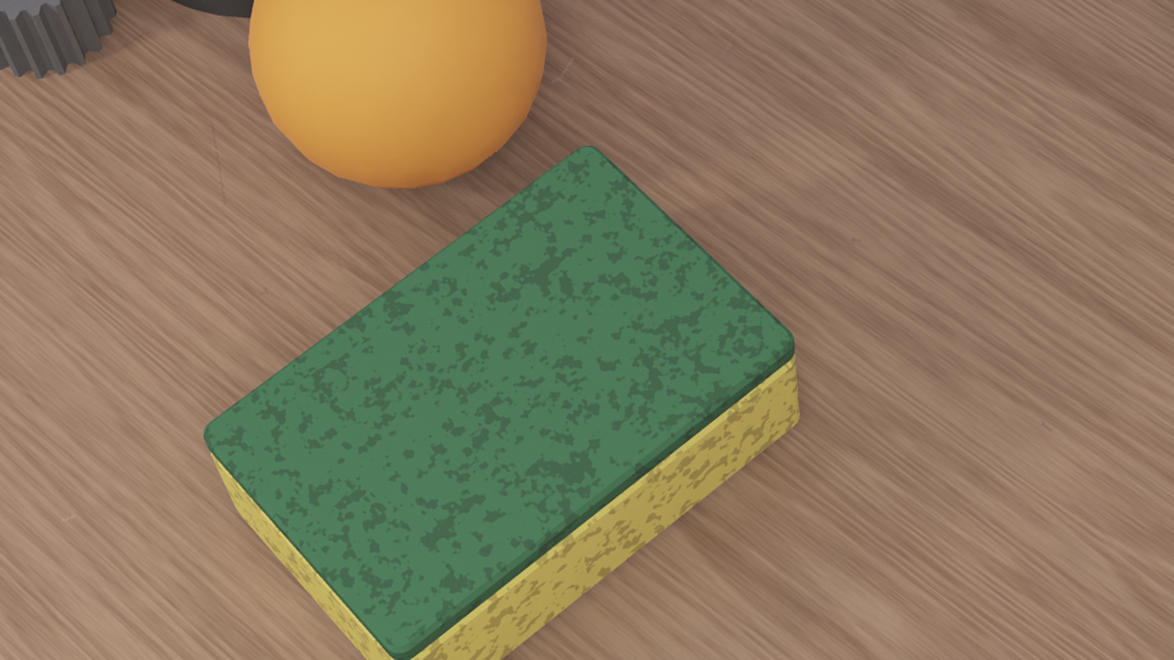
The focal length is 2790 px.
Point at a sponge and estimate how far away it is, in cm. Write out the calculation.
Location: (508, 420)
Edge pixels: (300, 584), (711, 256)
Apparent size = √((711 - 300)² + (584 - 256)²) = 526 px
True size ≈ 11.0 cm
Distance from the camera = focal length × true size / apparent size = 2790 × 11.0 / 526 = 58.3 cm
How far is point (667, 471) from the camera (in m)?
0.574
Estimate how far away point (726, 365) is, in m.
0.573
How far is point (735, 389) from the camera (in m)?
0.571
